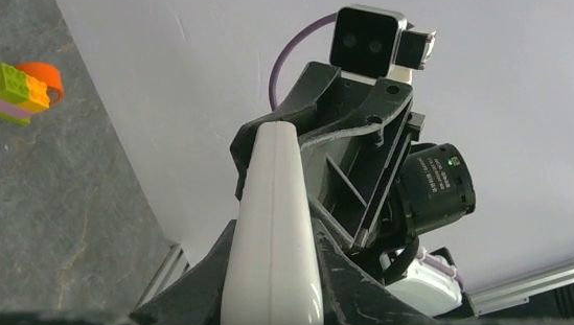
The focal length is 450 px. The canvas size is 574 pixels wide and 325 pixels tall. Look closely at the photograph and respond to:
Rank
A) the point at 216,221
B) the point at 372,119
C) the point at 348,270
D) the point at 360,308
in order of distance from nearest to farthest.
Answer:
the point at 360,308
the point at 348,270
the point at 372,119
the point at 216,221

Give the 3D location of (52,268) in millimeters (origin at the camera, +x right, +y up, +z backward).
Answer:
(-260, -117, -493)

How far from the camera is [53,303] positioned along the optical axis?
1.563 feet

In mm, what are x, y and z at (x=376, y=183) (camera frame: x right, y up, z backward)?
(48, -11, -241)

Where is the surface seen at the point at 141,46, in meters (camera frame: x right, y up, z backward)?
(-0.246, 0.196, -0.765)

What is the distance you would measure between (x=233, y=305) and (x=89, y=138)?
671 mm

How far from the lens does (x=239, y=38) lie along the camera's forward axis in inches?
30.02

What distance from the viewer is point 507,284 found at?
0.870 m

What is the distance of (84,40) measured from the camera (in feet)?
2.494

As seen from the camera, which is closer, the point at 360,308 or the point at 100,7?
the point at 360,308

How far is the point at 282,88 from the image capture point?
30.75 inches

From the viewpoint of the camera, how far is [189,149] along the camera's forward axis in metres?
0.809

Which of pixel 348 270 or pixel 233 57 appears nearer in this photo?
pixel 348 270

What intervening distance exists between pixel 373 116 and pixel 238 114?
1.879 feet

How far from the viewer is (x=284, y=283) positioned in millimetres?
73

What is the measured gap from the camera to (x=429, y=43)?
296 mm

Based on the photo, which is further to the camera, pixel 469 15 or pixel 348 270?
pixel 469 15

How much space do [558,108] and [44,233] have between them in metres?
0.815

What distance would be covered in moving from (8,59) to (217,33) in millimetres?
322

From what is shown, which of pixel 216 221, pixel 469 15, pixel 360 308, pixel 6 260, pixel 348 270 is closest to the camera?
pixel 360 308

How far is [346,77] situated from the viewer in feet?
1.019

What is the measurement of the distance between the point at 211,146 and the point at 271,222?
0.729 meters

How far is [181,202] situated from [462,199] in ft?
1.981
